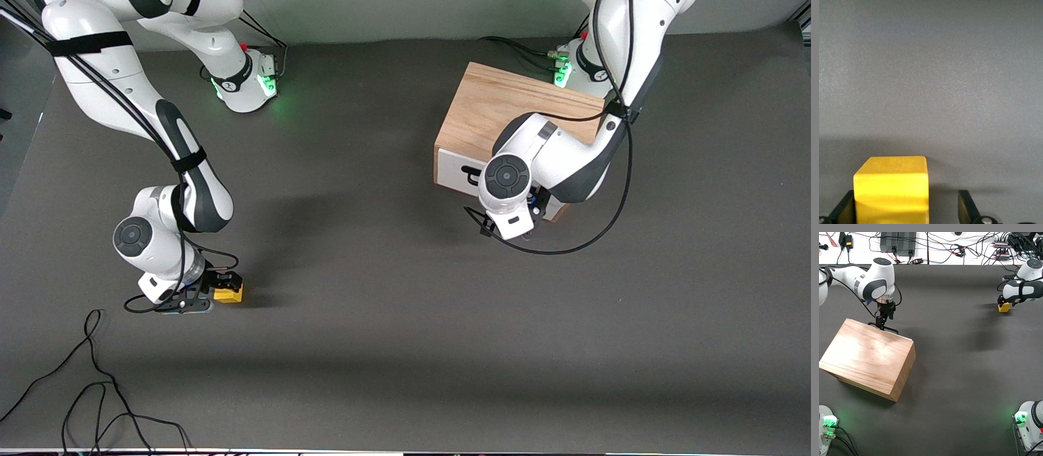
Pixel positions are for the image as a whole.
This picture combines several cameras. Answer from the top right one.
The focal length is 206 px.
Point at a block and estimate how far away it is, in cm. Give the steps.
Pixel: (892, 204)
Edges: (855, 201), (928, 199)
Size in the image = √((928 - 855)² + (201 - 199)²) = 73 px
Real size ≈ 4.7 cm
Distance from the camera = focal length × real size / size in the image = 206 × 4.7 / 73 = 13.3 cm
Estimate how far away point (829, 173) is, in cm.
18.3
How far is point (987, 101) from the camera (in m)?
0.182
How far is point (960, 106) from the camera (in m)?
0.182
